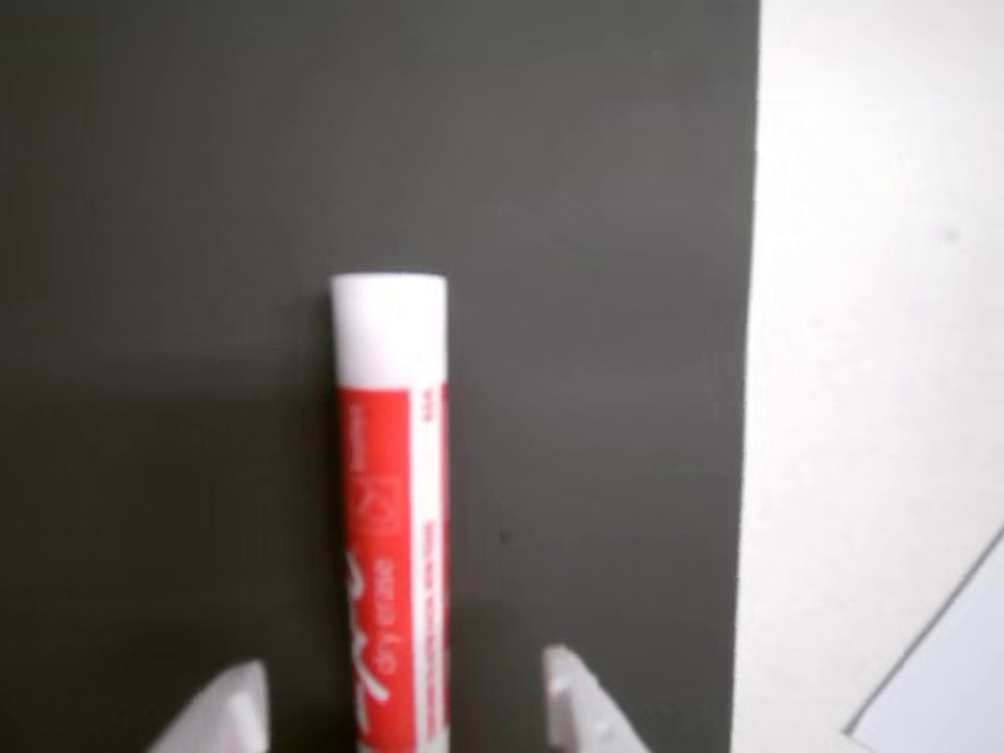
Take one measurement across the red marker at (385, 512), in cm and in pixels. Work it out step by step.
Actual size ≈ 1.7 cm
Opposite edges: (345, 513), (446, 512)
Size in the image = √((446 − 345)² + (513 − 512)²) = 101 px
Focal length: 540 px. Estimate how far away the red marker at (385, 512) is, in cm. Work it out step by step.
Depth = focal length × actual size / size in the image = 540 × 1.7 / 101 = 9.1 cm
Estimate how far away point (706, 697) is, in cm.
12.4
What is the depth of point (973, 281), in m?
0.115
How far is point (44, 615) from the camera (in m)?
0.106
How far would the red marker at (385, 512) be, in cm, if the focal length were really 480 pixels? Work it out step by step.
Depth = focal length × actual size / size in the image = 480 × 1.7 / 101 = 8.1 cm
